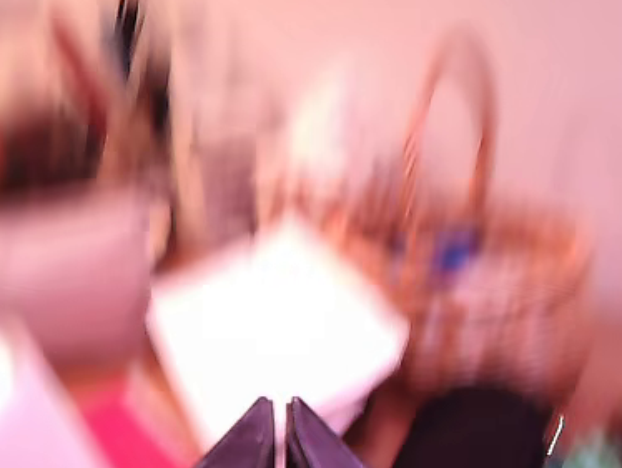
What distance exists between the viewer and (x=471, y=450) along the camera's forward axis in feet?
1.543

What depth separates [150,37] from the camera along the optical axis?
33.12 inches

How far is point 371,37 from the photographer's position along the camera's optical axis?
2.517 feet

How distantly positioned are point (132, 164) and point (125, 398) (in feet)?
1.227

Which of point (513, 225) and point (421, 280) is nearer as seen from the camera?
point (421, 280)

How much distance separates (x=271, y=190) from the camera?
783 millimetres

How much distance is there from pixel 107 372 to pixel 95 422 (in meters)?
0.070

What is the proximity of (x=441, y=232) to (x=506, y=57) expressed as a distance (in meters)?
0.170

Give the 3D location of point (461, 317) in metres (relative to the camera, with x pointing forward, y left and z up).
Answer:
(0.549, -0.108, -0.060)

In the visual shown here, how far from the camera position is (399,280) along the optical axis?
55.5cm

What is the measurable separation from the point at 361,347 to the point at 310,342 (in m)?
0.041

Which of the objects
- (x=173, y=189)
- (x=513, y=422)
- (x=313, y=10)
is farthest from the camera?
(x=173, y=189)

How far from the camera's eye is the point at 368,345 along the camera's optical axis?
50.8cm

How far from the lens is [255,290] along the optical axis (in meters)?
0.604

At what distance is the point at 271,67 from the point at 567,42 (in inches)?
12.32

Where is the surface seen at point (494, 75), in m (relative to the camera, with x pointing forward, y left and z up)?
(0.722, -0.171, 0.147)

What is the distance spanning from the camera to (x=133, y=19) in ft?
2.739

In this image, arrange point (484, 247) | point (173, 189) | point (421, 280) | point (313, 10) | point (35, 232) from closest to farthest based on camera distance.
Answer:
point (421, 280)
point (35, 232)
point (484, 247)
point (313, 10)
point (173, 189)

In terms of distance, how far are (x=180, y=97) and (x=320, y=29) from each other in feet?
0.548

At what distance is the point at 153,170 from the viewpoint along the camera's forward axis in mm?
902

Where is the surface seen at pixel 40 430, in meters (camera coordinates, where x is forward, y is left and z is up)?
(0.279, 0.103, -0.075)

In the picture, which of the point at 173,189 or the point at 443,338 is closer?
the point at 443,338
